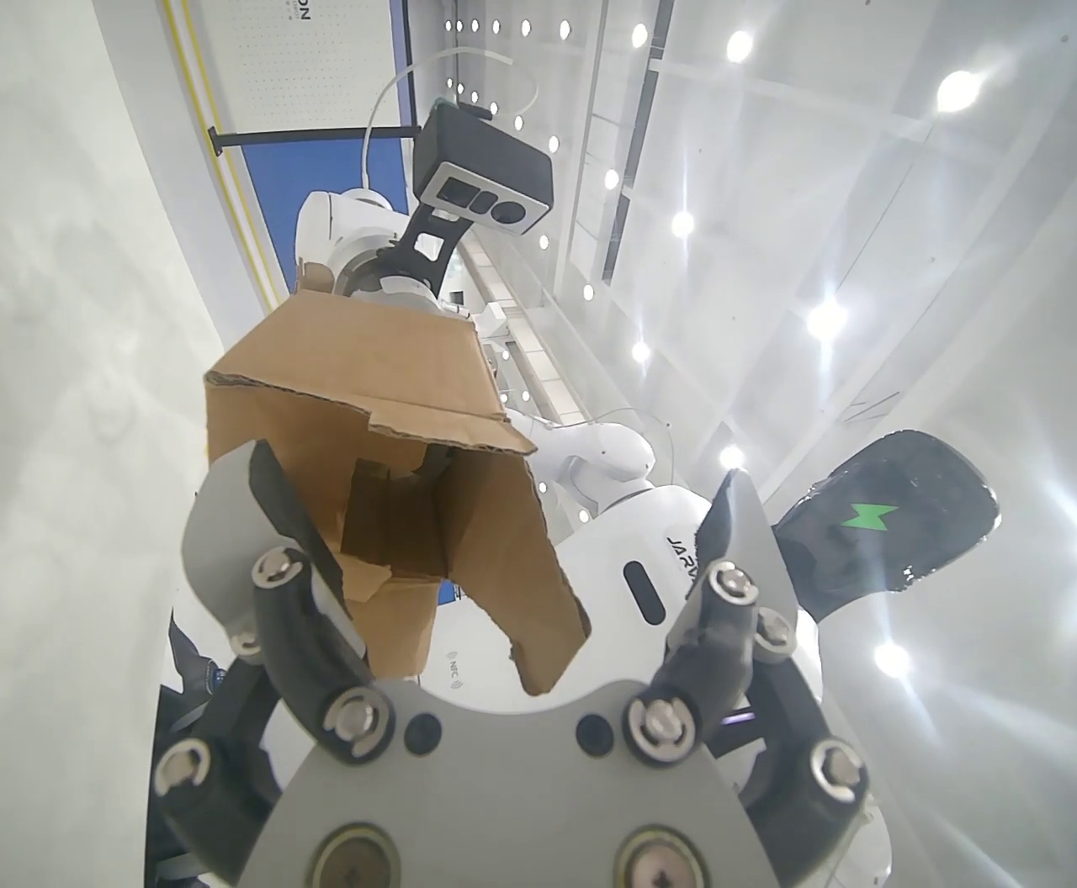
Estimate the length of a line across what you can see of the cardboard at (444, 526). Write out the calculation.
Real size ≈ 15.4 cm
Endpoints: (277, 308), (559, 676)
Apparent size = sqrt((559 - 277)^2 + (676 - 308)^2) = 464 px
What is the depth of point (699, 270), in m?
4.321
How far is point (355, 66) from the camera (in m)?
2.072
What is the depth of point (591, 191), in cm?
528.5
